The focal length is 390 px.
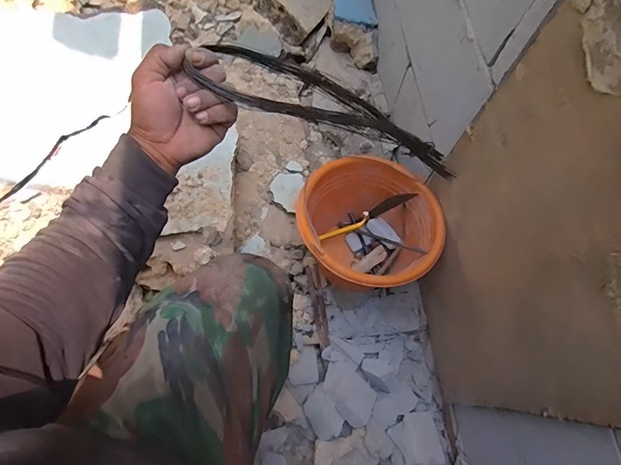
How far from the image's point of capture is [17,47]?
67.3cm

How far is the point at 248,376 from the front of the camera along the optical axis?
1.475 feet

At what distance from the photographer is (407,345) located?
82.1 centimetres

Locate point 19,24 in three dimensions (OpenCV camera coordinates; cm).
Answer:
(-51.4, -36.7, 67.9)

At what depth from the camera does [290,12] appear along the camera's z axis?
0.925m

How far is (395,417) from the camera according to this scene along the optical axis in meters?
0.761

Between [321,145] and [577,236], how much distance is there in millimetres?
619

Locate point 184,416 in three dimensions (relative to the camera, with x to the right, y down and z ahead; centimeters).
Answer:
(-13.6, 20.0, 41.9)

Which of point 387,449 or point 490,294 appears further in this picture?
point 387,449

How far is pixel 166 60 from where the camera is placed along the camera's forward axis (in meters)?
0.406

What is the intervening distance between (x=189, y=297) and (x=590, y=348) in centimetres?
43.0

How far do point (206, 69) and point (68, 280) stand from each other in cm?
25.9

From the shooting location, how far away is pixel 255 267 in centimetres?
49.7

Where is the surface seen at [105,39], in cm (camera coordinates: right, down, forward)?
(-39.8, -37.3, 74.6)

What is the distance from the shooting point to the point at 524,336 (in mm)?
480

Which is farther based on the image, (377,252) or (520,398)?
(377,252)

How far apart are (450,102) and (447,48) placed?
10.6 centimetres

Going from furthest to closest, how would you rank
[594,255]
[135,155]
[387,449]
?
[387,449]
[135,155]
[594,255]

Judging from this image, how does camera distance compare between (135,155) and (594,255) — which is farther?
(135,155)

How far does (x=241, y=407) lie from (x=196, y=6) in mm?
1017

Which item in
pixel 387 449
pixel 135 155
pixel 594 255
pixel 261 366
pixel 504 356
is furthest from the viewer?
pixel 387 449

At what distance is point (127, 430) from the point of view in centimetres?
40.2

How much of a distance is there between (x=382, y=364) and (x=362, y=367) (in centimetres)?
4.0
